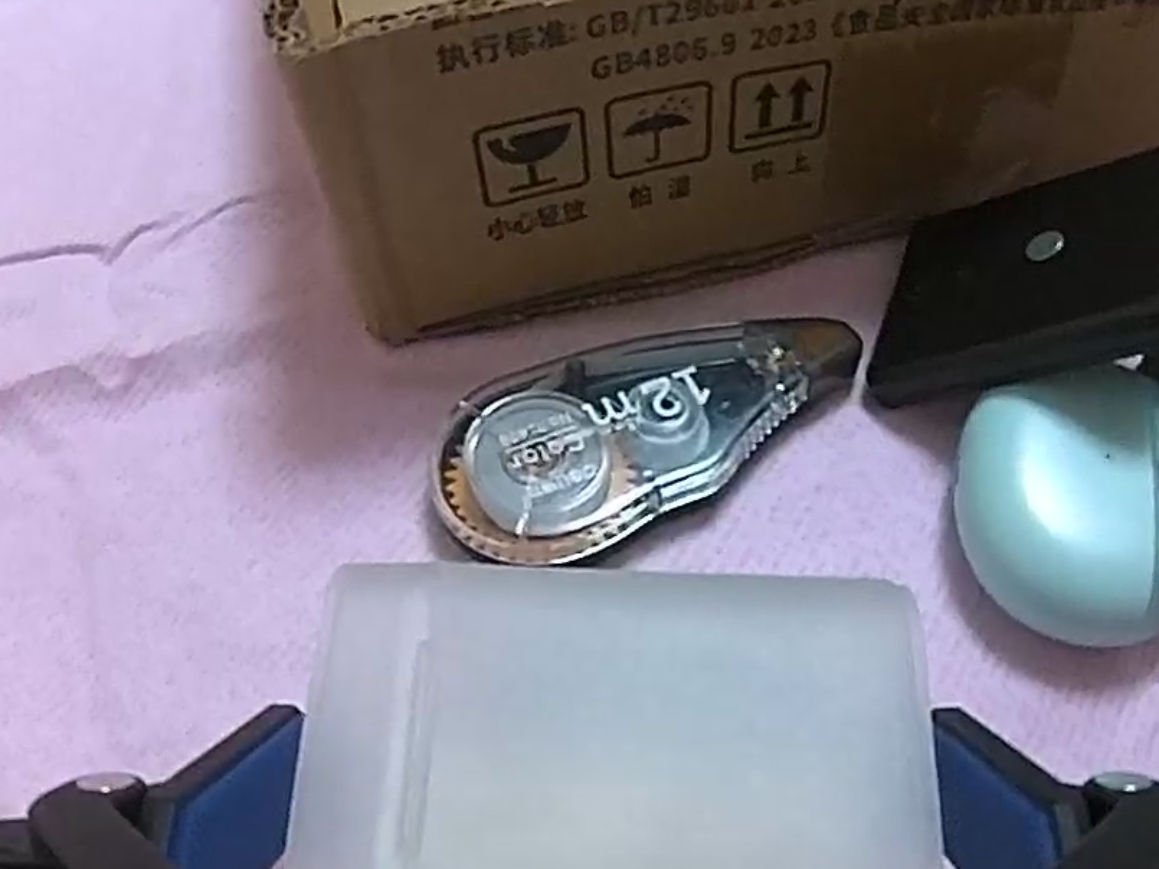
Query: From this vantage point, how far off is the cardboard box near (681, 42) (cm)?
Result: About 17.3 cm.
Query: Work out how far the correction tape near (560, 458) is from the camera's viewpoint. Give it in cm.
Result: About 18.9 cm from the camera.
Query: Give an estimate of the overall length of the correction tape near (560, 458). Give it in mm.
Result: It's about 84 mm long.
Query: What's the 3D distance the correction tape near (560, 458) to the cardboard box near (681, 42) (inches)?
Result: It's about 3.0 in.
